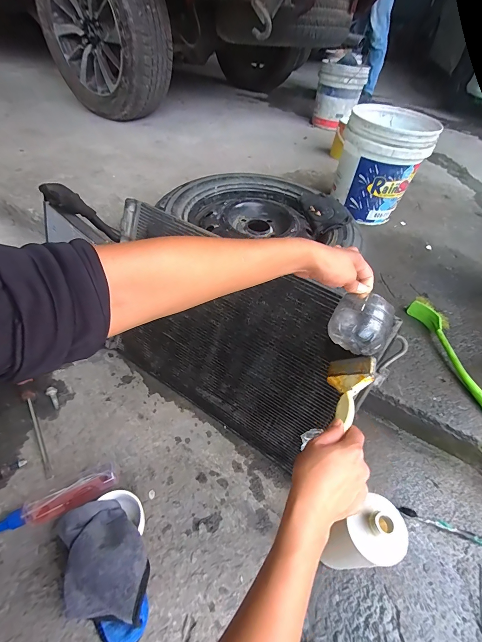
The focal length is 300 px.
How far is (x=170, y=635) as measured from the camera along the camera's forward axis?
44.3 centimetres

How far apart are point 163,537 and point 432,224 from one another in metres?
1.428

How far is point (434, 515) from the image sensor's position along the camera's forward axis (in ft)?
1.902

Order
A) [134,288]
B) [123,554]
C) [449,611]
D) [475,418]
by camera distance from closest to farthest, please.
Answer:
[134,288] → [123,554] → [449,611] → [475,418]

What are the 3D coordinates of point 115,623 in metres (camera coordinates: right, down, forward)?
(-0.186, 0.449, 0.441)

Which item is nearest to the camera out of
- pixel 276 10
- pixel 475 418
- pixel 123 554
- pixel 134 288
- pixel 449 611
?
pixel 134 288

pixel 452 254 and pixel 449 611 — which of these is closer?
pixel 449 611

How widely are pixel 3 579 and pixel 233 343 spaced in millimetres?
523

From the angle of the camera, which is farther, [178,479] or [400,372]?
[400,372]

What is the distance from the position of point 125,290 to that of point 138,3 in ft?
6.631

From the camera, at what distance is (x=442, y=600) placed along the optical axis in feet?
1.632

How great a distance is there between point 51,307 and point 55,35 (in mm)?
2452

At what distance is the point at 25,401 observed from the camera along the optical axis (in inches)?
25.60

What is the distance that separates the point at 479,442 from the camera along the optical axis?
60.8 cm

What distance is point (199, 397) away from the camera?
2.237 feet

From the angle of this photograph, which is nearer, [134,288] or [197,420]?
[134,288]

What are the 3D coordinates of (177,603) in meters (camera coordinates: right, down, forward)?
(-0.099, 0.444, 0.465)

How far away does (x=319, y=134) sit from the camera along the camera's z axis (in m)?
1.895

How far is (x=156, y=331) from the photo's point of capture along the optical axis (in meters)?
0.685

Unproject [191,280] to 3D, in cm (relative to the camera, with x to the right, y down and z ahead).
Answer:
(-4.1, -3.4, 24.6)

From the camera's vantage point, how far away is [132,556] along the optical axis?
16.81 inches

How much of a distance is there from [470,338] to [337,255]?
0.682 metres

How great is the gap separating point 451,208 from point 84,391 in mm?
1649
